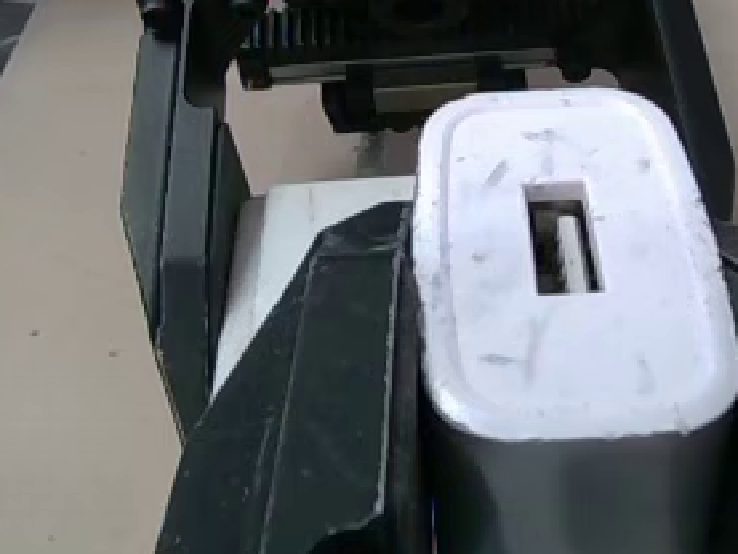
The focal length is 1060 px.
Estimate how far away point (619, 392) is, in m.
0.070
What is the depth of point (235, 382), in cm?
6.8
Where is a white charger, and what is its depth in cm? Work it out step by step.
Position in the image: (576, 326)
Edge pixels: (437, 418), (732, 398)
Size in pixels = sqrt((732 - 437)^2 + (418 - 398)^2) = 296 px
Real size ≈ 2.0 cm
Depth = focal length * real size / size in pixels = 1060 * 2.0 / 296 = 7.2 cm
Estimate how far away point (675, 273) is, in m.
0.077
